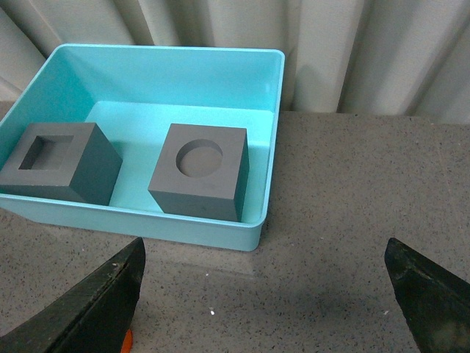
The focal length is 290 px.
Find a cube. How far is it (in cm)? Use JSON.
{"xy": [67, 162], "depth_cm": 32.3}
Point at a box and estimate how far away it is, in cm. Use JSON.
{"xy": [134, 91], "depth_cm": 45.4}
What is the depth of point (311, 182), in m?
0.38
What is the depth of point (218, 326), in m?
0.30
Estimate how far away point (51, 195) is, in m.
0.32
